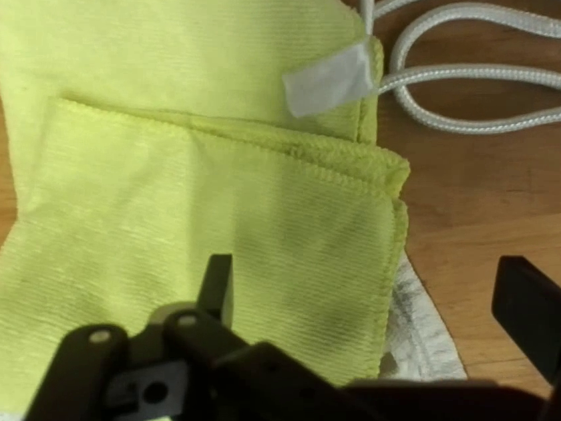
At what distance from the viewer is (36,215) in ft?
0.66

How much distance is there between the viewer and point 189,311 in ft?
0.39

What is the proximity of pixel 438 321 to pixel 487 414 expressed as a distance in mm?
155

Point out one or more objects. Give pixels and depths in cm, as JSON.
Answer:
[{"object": "white tag", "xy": [330, 79], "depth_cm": 18.4}]

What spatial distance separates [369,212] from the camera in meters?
0.18

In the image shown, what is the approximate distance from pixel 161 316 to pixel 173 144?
0.298ft

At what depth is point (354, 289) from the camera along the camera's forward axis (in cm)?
17.9

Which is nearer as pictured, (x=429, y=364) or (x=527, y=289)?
(x=527, y=289)

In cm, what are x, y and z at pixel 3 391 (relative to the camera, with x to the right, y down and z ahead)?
(-10.0, 6.5, 17.6)

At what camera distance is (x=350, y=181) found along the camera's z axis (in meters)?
0.18

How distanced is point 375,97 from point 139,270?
0.376 ft

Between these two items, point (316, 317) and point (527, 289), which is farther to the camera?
point (316, 317)

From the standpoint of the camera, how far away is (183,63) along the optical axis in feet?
0.64

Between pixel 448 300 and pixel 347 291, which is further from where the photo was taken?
pixel 448 300

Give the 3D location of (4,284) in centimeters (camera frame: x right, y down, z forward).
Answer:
(-10.5, 2.8, 18.5)

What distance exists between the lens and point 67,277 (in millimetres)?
190

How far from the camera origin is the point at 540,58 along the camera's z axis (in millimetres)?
201
